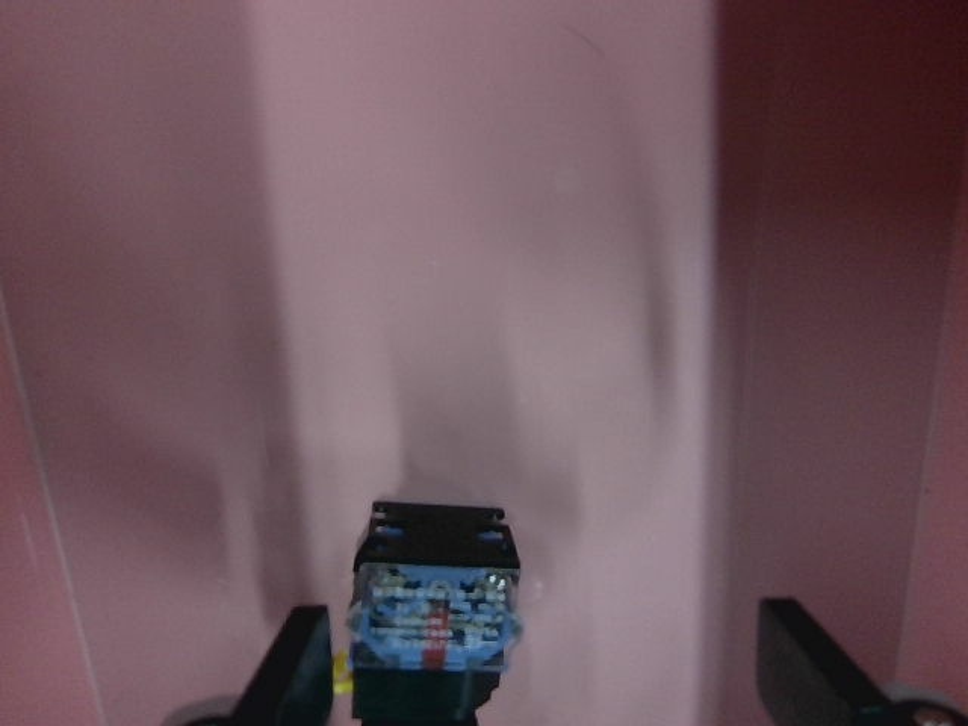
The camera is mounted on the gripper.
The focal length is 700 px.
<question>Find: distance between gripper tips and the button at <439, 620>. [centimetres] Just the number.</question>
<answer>2.8</answer>
